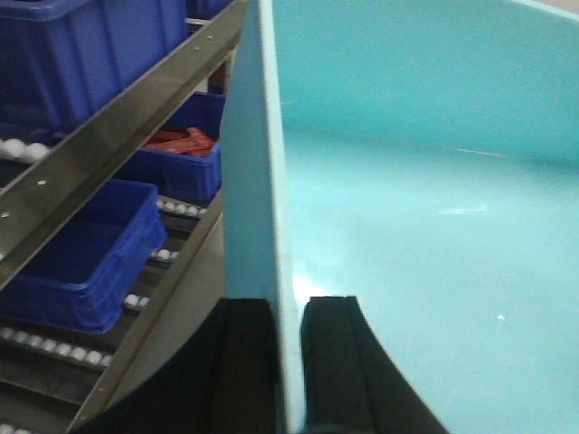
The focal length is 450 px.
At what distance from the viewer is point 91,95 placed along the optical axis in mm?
572

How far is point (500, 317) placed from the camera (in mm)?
236

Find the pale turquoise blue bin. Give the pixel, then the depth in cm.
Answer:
(434, 227), 25.2 cm

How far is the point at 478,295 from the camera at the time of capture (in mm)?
239

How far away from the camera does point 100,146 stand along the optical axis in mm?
581

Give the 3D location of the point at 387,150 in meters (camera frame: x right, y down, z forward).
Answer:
(0.066, -0.028, 0.268)

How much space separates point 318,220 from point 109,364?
32.26 inches

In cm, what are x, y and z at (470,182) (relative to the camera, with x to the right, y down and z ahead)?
(11.8, -0.9, 27.4)

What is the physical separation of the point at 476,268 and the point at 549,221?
6.6 centimetres

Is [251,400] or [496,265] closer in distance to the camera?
[251,400]

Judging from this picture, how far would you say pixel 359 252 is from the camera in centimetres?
23.7

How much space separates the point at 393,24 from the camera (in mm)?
227

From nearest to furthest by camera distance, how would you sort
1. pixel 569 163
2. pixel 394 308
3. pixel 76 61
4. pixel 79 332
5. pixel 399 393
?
pixel 399 393, pixel 394 308, pixel 569 163, pixel 76 61, pixel 79 332

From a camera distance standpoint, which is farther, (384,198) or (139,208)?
(139,208)

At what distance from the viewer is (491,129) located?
276 mm

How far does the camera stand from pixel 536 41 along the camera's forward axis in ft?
0.767

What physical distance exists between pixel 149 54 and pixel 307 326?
2.192 feet
